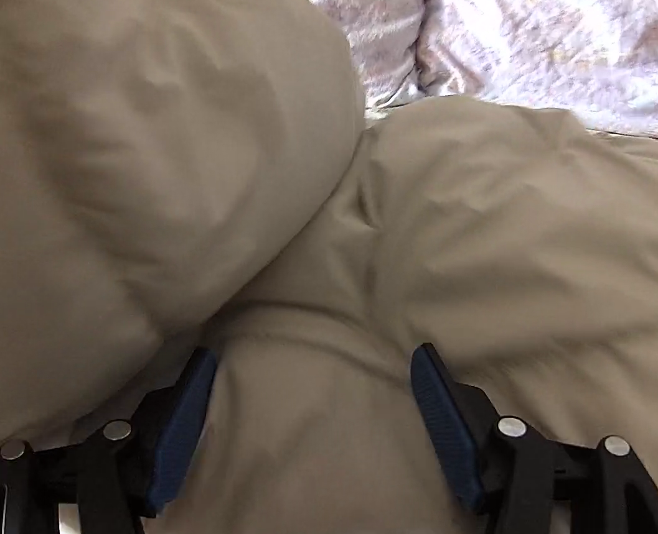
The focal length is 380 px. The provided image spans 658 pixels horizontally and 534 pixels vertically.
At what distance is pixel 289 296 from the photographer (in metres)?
0.119

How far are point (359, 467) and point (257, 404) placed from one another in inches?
1.29

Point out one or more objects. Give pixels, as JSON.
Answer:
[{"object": "jacket", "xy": [534, 257]}]

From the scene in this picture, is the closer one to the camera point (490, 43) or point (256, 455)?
point (256, 455)

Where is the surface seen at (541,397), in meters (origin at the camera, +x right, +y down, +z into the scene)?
(0.062, 0.038, 0.094)

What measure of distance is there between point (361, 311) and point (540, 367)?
0.190 feet

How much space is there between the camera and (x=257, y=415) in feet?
0.322

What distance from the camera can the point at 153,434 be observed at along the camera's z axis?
0.072 meters

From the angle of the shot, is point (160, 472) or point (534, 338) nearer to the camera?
point (160, 472)

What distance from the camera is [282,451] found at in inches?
3.60

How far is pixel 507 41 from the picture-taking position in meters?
0.330

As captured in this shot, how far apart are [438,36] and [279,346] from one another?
405 millimetres

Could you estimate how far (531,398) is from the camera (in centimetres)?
9.6

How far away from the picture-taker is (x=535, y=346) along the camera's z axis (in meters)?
0.099

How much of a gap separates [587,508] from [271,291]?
0.349ft

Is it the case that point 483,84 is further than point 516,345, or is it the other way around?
point 483,84

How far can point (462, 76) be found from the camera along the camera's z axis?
369 millimetres

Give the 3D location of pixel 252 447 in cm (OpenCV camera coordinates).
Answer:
(-2.0, 4.8, 9.2)
